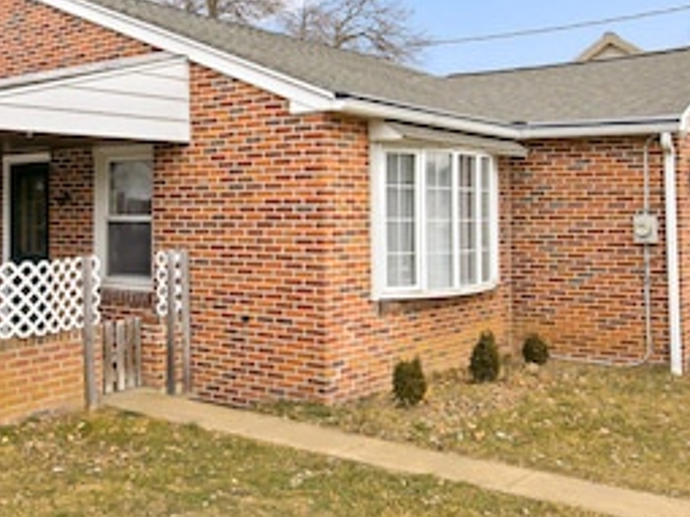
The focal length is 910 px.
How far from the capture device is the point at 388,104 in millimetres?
9125

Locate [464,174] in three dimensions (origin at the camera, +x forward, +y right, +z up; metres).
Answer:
(11.07, 1.37, 1.03)

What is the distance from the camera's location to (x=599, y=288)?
39.3 feet

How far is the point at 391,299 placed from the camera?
9641mm

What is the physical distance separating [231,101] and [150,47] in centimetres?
143

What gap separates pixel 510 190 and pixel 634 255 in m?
1.69

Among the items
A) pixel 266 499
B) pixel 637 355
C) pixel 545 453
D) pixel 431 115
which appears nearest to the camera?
pixel 266 499

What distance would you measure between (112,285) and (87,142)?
5.38 ft

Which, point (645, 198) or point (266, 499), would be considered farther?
point (645, 198)

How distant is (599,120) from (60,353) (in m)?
7.10

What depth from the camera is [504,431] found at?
28.1ft

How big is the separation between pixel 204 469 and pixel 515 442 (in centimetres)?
279

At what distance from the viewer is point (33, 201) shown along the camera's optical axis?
36.3ft

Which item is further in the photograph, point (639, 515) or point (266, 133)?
point (266, 133)

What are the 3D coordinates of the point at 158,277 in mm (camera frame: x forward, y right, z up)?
(9570, -2003, -197)

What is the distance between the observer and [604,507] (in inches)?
258

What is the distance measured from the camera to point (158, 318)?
31.3 ft

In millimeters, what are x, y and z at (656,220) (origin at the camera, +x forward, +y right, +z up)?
(11519, 3641, 503)

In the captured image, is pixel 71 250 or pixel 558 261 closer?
pixel 71 250

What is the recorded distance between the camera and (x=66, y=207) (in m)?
10.4

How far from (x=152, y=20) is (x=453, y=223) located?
421cm

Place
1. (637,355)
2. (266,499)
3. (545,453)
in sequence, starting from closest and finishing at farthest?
(266,499), (545,453), (637,355)

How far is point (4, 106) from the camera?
756cm
